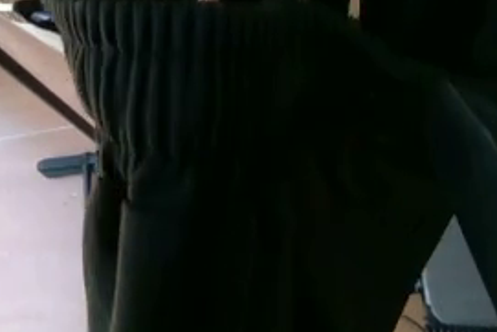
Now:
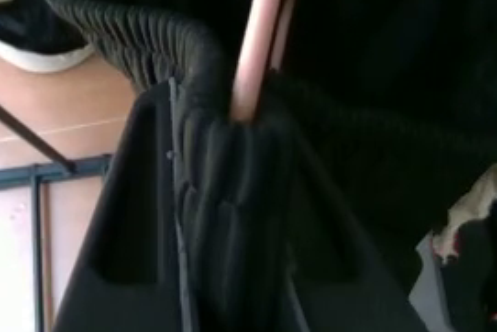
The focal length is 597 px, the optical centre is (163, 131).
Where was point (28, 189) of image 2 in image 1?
[80, 177]
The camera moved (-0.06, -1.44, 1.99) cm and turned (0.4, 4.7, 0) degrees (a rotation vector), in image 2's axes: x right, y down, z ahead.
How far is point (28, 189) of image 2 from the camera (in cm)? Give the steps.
Same point in image 1: (80, 177)
Lens distortion: small
With the camera's turn undone = (80, 177) rotated by (-0.4, -4.7, 0) degrees = (29, 182)
Parallax in y = 182 - 189 = -7 px, too small to triangulate
Depth by eye ≈ 134.4 cm
